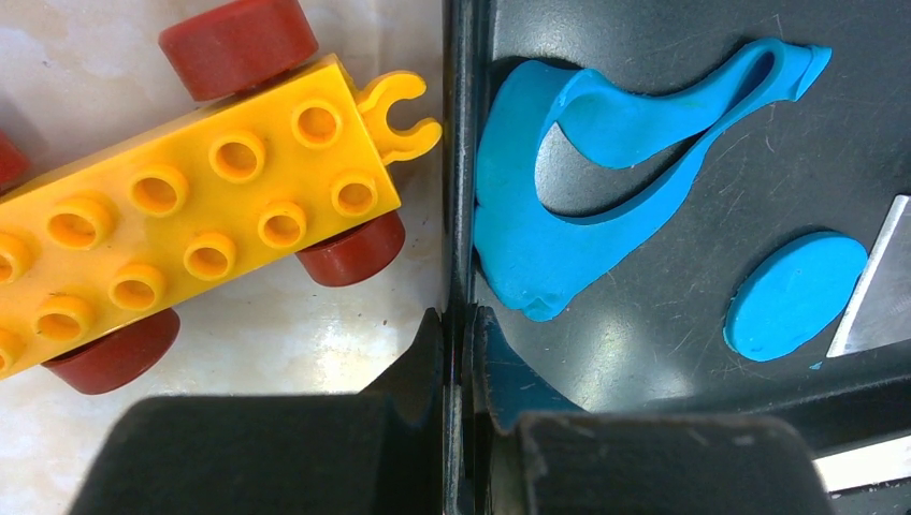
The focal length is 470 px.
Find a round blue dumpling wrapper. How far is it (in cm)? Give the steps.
Pixel: (789, 300)
Edge pixels: (738, 351), (850, 238)
Size in pixels = √((850 − 738)² + (351 − 238)²) = 159 px
Actual size ≈ 6.3 cm
Distance from the camera = focal length × actual size ÷ size in pixels = 470 × 6.3 ÷ 159 = 18.6 cm
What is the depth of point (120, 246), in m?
0.089
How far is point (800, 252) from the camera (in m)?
0.181
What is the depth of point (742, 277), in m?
0.185
